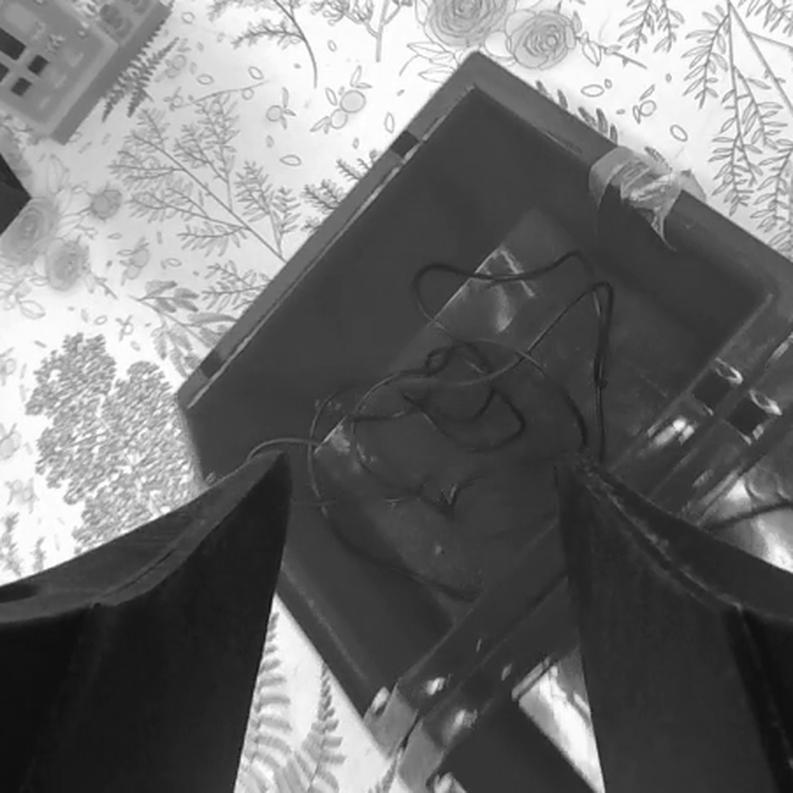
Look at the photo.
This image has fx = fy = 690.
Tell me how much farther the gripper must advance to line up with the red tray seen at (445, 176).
10.6 centimeters.
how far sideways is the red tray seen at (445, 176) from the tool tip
0.6 centimeters right.
